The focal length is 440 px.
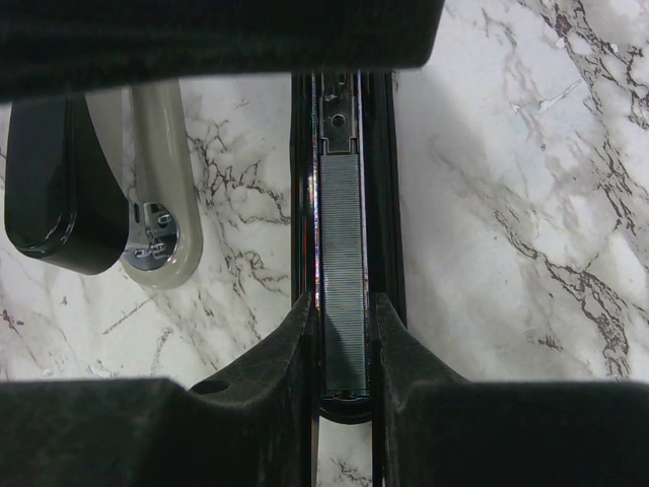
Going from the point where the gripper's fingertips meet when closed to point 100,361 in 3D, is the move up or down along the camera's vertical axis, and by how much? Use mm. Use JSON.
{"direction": "down", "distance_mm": 33}

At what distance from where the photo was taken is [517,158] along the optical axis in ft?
0.493

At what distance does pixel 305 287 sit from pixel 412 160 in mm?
63

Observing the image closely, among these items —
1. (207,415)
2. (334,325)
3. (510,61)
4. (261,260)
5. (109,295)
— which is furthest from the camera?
(109,295)

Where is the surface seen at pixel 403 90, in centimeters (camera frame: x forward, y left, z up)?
(16.6, -3.0, 5.8)

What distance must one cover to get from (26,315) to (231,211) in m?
0.117

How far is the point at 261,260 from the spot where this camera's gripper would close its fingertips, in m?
0.048

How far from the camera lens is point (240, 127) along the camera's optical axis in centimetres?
18.9

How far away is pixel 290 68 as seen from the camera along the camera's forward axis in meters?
0.051

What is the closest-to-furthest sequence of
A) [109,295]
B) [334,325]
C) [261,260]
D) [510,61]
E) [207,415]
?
[207,415], [334,325], [510,61], [261,260], [109,295]

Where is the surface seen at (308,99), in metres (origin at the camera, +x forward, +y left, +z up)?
(0.143, 0.005, 0.046)

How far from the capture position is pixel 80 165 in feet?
0.468

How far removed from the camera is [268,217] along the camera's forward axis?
0.594 feet

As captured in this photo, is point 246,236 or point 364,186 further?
point 246,236

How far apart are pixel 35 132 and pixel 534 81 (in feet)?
0.550

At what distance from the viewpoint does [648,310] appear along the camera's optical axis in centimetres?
13.2

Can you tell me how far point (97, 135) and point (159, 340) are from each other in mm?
87

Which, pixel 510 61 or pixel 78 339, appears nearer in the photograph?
pixel 510 61

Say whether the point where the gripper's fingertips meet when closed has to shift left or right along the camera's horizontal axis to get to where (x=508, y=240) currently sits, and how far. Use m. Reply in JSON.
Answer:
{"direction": "right", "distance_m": 0.056}

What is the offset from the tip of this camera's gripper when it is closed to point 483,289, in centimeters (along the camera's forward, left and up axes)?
(0.1, -4.7, 0.3)

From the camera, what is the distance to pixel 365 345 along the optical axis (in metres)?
0.129

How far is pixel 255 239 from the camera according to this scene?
182mm

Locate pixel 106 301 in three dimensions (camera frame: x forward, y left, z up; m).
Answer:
(0.204, 0.096, -0.026)

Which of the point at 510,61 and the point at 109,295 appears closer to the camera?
the point at 510,61

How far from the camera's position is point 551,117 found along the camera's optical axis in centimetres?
14.7

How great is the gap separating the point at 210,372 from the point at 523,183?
14.2cm

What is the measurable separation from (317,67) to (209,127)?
0.506ft
